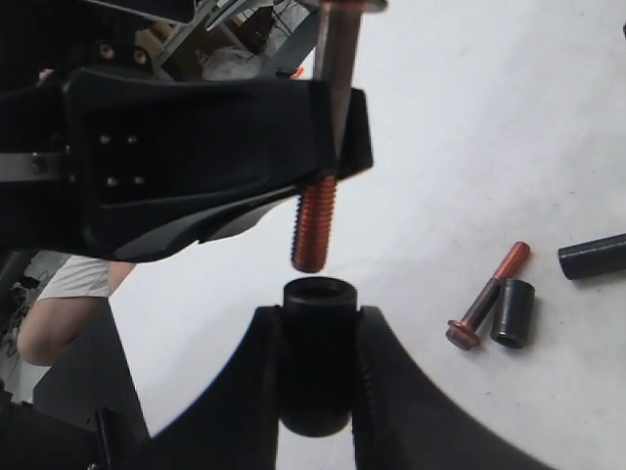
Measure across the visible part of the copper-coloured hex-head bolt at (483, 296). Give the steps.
Real size ≈ 6.9 cm
Edge pixels: (456, 345), (511, 248)
Size in pixels = √((511 - 456)² + (345 - 248)²) = 112 px
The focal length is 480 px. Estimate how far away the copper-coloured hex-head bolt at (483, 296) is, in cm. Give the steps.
Depth = focal length × real size / size in pixels = 480 × 6.9 / 112 = 29.6 cm
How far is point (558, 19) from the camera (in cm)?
40.7
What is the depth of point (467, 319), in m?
0.281
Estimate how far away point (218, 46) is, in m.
2.804
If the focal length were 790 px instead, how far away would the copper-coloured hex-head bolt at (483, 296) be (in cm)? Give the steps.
Depth = focal length × real size / size in pixels = 790 × 6.9 / 112 = 48.7 cm
